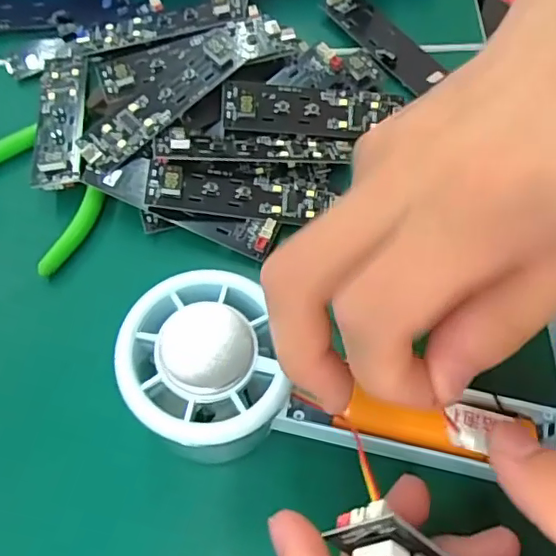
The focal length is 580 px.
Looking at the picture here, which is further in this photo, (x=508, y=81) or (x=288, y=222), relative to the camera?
(x=288, y=222)

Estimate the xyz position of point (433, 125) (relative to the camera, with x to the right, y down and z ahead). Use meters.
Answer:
(0.043, -0.042, 0.160)

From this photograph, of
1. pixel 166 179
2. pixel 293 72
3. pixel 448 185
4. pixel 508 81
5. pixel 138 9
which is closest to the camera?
pixel 448 185

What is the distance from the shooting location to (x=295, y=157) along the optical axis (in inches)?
10.68

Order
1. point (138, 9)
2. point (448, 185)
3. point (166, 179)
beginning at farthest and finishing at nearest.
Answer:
point (138, 9) > point (166, 179) > point (448, 185)

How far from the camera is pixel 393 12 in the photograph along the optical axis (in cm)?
34.9

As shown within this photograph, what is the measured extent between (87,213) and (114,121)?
0.148ft

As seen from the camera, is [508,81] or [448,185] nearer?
[448,185]

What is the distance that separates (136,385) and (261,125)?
0.15 m

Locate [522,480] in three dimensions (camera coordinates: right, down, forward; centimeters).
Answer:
(6.7, 5.6, 15.9)

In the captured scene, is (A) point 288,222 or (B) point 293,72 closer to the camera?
(A) point 288,222

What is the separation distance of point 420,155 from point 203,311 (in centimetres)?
8.4

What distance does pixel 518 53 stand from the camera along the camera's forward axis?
6.85 inches

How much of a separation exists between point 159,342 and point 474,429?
0.11 m

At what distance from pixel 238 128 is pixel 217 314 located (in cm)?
12.5

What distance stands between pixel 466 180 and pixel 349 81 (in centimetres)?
17.3

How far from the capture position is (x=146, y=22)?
318 mm

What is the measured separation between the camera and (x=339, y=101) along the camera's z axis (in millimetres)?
289

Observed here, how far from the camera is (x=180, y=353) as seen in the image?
7.27 inches

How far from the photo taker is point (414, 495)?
182 millimetres

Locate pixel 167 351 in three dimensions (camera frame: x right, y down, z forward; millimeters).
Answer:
(-35, 24, 185)

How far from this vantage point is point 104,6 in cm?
33.6

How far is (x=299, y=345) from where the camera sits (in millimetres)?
169
